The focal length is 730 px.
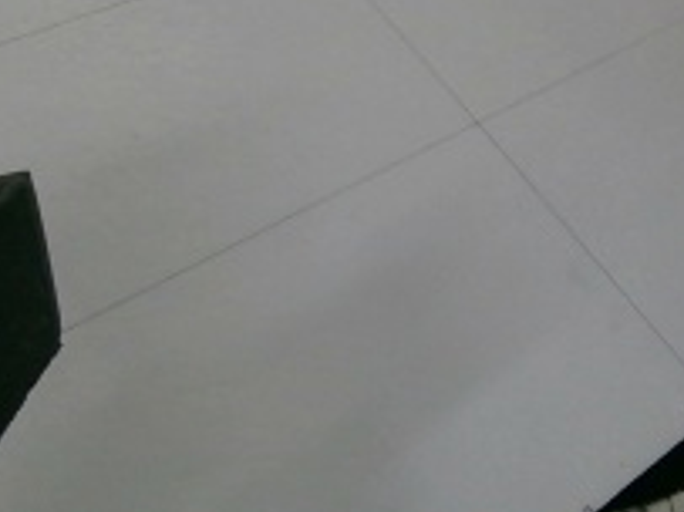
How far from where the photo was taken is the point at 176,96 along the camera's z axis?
0.720ft

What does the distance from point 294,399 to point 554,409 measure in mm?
67

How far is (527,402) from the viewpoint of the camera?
18.7cm

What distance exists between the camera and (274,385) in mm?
181

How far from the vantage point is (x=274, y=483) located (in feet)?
0.557

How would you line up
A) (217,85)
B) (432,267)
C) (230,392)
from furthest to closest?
(217,85), (432,267), (230,392)

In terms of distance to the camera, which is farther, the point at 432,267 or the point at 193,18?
the point at 193,18

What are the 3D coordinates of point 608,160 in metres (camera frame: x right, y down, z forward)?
(0.084, -0.030, 0.229)

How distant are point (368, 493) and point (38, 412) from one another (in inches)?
3.11

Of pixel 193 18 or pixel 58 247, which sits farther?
pixel 193 18

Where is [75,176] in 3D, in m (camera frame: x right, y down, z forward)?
(-0.073, -0.022, 0.202)

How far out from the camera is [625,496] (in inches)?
7.34

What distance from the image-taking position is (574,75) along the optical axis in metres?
0.245

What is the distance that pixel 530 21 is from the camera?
0.254m

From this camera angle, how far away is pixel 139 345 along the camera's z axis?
0.596ft

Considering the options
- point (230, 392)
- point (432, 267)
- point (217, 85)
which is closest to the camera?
point (230, 392)

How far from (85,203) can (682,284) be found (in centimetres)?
17.0

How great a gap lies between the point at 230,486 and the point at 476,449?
6.0 centimetres

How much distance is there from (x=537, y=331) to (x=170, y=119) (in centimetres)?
12.1

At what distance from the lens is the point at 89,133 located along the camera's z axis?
0.210 metres

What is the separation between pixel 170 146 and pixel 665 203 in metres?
0.151

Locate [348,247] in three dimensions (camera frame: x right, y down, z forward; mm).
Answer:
(2, -2, 202)

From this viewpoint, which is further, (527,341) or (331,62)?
(331,62)
